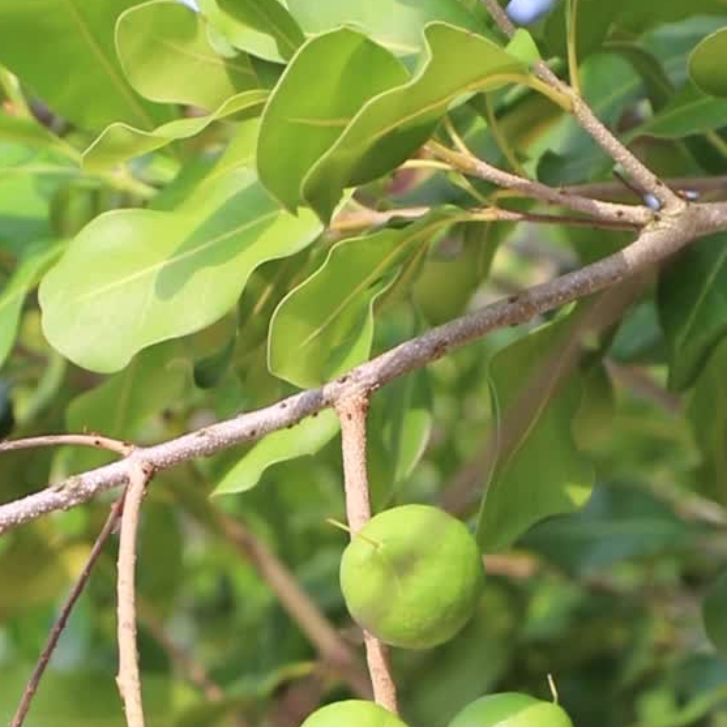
What would you say the width of the green leaf located at <163, 270> is?
28 mm.
What's the camera's distance to the green leaf located at <163, 270>?
582 mm.
